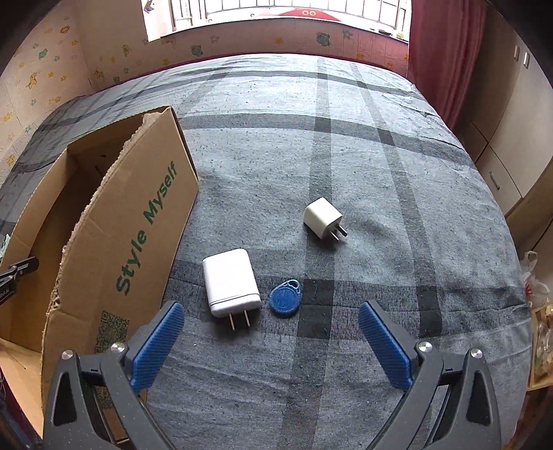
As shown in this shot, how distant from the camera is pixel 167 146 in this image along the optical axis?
16.3 centimetres

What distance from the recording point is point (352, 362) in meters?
0.15

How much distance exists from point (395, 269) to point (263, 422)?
0.18 meters

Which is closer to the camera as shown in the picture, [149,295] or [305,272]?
[149,295]

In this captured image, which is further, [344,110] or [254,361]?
[344,110]

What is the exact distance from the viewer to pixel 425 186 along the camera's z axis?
24.4 centimetres

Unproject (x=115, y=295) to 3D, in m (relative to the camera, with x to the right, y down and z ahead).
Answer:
(-0.108, 0.038, 0.114)

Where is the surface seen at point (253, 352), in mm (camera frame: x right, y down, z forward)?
(-16, 91, 156)

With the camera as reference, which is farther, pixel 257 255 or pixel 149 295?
pixel 257 255

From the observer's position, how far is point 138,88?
0.54 metres

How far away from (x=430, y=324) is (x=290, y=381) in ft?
0.47

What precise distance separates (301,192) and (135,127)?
0.21 metres

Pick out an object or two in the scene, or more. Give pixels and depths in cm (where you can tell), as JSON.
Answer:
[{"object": "plastic bag", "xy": [534, 280]}, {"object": "small white plug adapter", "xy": [323, 218], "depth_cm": 19.9}, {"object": "large white charger", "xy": [230, 280], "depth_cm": 16.9}, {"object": "cardboard box", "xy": [138, 222], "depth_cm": 14.0}, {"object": "grey plaid bedspread", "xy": [346, 145], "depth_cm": 28.9}, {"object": "red curtain", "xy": [442, 55]}]

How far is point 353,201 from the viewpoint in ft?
0.75

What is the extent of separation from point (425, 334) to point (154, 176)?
28.2 cm

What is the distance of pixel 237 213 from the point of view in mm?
228

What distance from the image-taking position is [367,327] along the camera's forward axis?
0.322ft

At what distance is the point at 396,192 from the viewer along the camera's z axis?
0.24 m
